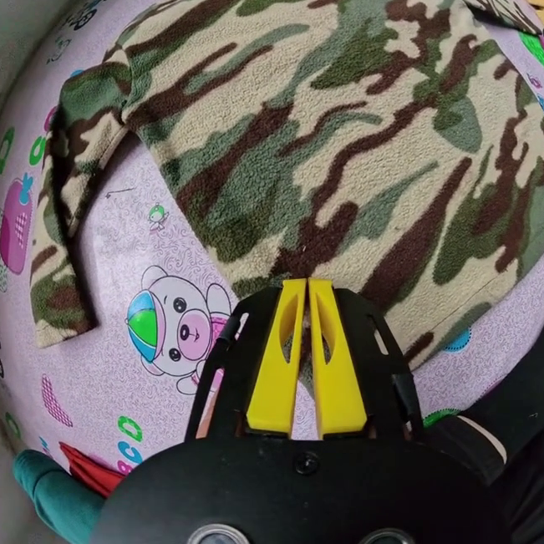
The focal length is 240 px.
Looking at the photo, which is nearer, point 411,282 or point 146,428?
point 411,282

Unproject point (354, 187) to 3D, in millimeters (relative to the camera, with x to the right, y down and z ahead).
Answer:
(83, -88, 225)

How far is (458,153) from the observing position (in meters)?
0.209

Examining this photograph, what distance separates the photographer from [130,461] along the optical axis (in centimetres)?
32.5

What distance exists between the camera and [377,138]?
0.717 ft

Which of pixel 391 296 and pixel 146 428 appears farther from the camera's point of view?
pixel 146 428

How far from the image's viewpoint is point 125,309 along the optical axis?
27.6 centimetres

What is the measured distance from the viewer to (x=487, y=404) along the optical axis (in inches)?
8.56

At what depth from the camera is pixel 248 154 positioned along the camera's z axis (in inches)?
8.94

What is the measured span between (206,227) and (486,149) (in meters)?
0.363

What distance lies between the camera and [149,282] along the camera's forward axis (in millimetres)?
266

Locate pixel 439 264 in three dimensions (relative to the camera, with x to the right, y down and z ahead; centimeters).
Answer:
(19.0, -1.1, 22.5)

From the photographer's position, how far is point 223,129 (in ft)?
0.745

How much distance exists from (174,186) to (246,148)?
0.282 feet

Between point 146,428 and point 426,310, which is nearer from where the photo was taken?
point 426,310

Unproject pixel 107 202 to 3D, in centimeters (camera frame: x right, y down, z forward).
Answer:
(-21.7, -9.2, 26.4)

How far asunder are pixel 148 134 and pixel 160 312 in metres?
0.202

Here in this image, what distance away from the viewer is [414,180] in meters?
0.220

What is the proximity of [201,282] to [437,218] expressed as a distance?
0.904 feet

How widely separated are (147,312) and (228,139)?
22.0 centimetres

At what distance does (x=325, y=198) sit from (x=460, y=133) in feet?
0.679
